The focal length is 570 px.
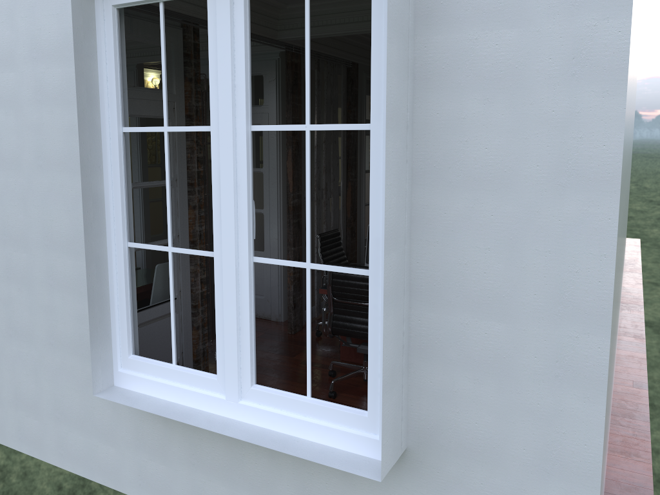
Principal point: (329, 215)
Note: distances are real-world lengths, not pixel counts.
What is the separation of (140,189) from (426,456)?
2641 millimetres

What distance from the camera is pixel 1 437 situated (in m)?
3.62

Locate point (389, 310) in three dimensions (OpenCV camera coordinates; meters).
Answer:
(0.21, 0.34, 2.02)

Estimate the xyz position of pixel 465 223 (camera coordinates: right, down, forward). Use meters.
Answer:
(0.49, 0.03, 2.07)

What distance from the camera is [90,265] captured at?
2689 millimetres

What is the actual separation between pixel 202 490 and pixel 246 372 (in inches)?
32.7

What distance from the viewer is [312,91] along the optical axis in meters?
8.56

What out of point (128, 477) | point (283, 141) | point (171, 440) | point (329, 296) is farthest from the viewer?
point (283, 141)

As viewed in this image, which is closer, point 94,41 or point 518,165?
point 518,165

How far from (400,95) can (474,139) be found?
30 cm

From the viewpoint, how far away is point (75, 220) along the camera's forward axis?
10.0ft

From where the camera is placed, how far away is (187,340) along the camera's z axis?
4.42 meters

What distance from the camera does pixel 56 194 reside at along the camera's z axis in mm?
3105

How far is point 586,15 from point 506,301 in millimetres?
981

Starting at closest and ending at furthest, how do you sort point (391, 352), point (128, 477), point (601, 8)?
point (601, 8) → point (391, 352) → point (128, 477)

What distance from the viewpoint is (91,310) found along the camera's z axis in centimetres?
271

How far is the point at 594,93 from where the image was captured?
5.98ft

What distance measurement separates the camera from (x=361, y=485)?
7.88 ft

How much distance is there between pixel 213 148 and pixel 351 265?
188 centimetres

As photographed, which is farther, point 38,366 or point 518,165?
point 38,366

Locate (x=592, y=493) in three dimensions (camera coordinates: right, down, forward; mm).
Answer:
(902, 957, 1966)

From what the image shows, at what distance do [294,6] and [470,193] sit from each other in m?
3.17

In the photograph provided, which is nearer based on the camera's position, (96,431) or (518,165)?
(518,165)
